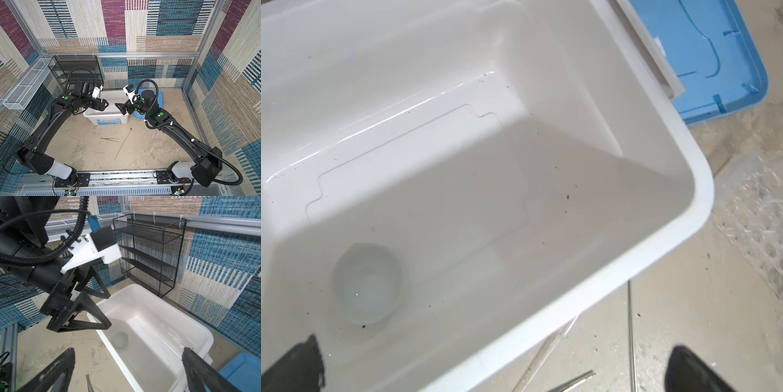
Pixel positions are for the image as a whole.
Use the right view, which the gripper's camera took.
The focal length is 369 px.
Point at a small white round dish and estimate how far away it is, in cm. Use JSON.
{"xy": [366, 286], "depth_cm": 34.7}
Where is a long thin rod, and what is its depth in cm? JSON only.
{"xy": [634, 380], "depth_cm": 36.0}
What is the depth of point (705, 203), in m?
0.228
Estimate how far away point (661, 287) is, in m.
0.387
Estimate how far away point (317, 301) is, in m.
0.339
